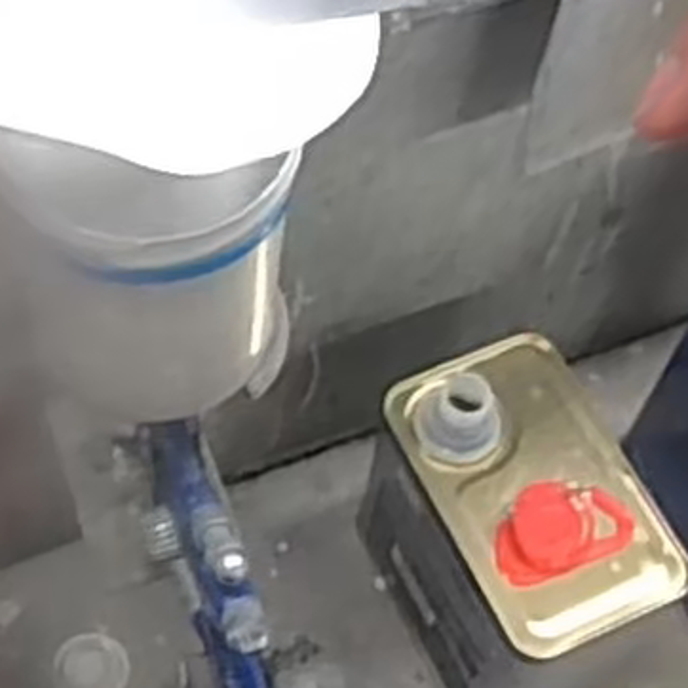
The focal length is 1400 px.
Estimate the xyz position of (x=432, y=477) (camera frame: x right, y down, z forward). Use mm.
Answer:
(46, 71, 741)

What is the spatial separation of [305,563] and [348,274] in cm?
21.8

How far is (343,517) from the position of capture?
90.3cm

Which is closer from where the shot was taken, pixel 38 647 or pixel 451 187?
pixel 451 187

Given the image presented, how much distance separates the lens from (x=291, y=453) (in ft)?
3.025

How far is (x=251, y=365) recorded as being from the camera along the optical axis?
0.494 meters

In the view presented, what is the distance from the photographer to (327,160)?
0.697 m

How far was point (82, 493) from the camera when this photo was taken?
680 mm

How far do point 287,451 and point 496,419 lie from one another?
0.677 ft

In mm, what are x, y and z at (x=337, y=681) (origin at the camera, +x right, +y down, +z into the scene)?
(-4, 208, 855)

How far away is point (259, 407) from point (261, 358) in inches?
14.61

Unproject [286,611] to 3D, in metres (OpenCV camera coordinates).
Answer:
(-0.037, 0.170, 0.880)

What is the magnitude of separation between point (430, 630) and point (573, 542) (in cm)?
14.2

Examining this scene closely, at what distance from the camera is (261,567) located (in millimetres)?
891

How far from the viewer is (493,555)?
0.731 metres

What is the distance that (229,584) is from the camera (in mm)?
510

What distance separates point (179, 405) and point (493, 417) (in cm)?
30.4

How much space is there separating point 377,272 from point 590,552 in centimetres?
19.1

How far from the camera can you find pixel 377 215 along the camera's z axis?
73.7cm
